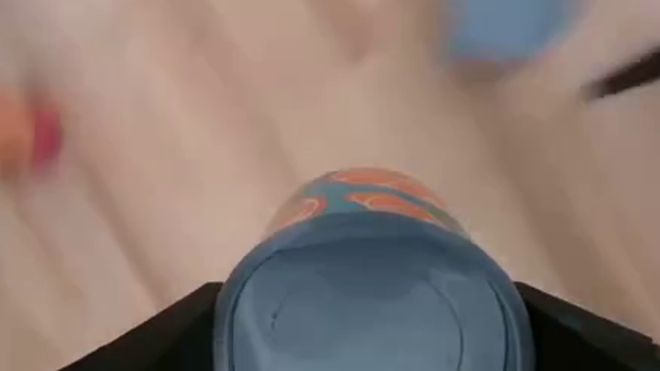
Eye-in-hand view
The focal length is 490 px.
**Question:** How far away does the point at <174, 121> sit from the point where this was shot? A rough figure will do. Don't use digits.
**Answer:** thirty-four centimetres

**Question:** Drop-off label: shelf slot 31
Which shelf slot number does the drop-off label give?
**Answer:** The label gives shelf slot 31.

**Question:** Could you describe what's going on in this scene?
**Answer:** A round container with a smooth lid and a patterned side is held between two dark gripper fingers at the bottom of the view. Behind it is a pale, wood-like surface with a few out-of-focus objects near the edges.

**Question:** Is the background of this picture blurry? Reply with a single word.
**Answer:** Yes

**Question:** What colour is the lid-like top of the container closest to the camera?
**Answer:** It is a greyish blue.

